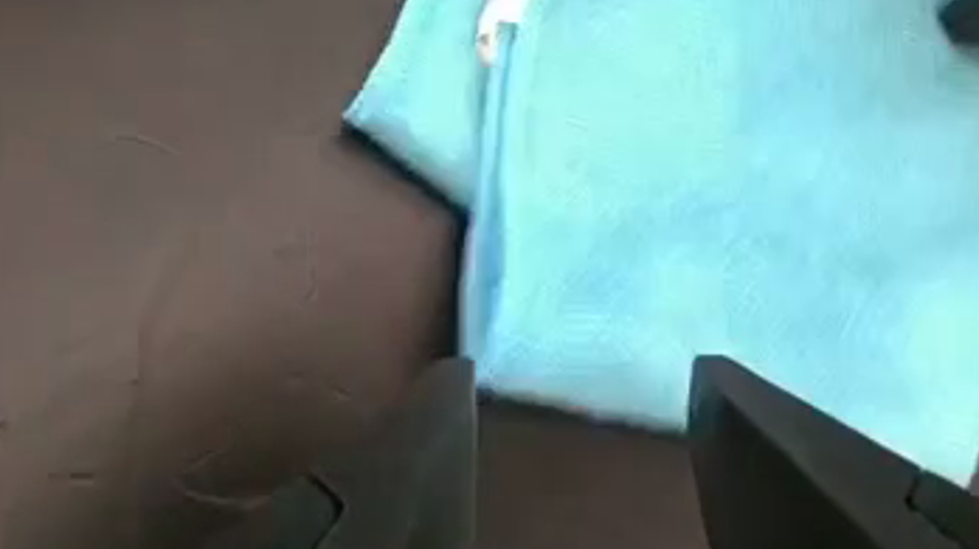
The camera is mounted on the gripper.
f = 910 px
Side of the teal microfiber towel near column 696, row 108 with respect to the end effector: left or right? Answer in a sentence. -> With respect to the fingers, the teal microfiber towel is located on the right.
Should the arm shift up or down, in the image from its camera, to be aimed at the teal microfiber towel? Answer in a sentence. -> In the wrist camera image, pointing straight at the teal microfiber towel requires the gripper to move up.
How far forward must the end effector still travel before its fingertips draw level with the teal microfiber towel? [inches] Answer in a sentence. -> In the gripper's forward direction, the gap from the tips to the teal microfiber towel measures 4.4 inches.
